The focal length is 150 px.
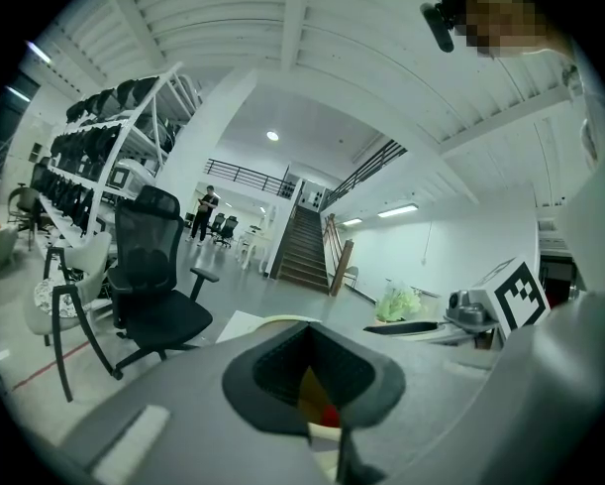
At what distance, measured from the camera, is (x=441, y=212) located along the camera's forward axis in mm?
2237

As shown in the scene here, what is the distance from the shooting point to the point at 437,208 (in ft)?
7.684

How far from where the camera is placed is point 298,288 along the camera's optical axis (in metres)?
2.857

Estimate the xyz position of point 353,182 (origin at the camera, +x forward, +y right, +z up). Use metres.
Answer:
(4.061, 1.486, 1.740)

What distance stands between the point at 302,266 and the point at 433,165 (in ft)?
10.173

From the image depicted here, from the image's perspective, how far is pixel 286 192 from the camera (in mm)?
6247

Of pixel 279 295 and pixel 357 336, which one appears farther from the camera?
pixel 279 295

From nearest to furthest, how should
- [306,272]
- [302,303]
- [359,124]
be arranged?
1. [302,303]
2. [306,272]
3. [359,124]

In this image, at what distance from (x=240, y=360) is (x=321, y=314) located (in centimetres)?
216.4

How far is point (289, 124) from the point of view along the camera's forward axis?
475.7 centimetres

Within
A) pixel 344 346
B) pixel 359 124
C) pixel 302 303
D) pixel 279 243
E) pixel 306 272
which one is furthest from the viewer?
pixel 359 124

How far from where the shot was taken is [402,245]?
2.987 m

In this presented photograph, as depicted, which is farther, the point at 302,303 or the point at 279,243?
the point at 279,243

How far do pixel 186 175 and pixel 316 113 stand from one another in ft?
16.655

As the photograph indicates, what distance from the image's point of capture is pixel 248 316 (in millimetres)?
473

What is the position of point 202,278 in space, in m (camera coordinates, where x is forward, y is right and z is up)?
(0.892, -0.680, -0.237)

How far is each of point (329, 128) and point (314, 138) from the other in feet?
2.555

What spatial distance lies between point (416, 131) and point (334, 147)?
506.1 cm

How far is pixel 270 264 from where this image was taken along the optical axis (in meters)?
2.830

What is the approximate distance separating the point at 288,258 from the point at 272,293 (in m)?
1.338

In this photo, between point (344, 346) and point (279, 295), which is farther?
point (279, 295)

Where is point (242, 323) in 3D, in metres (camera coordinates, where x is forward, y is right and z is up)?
(0.419, -0.193, -0.256)

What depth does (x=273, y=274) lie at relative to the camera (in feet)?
9.404
